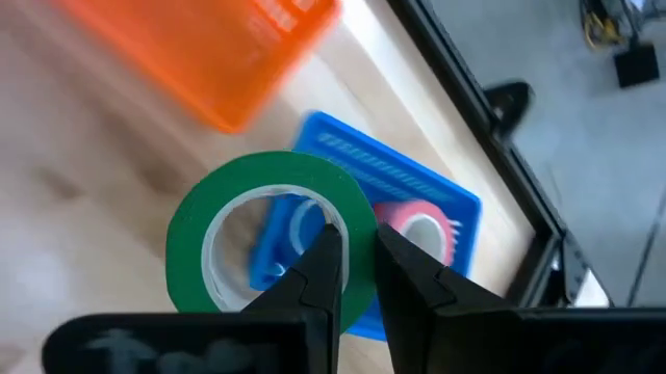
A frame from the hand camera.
closest between the blue basket seen at (427, 181) and point (651, 184): the blue basket seen at (427, 181)
farther of point (258, 199) and point (378, 343): point (378, 343)
point (662, 282) camera range: 202.8 cm
camera-to-point (489, 159) distance: 35.3 cm
depth at point (218, 74): 22.2 cm
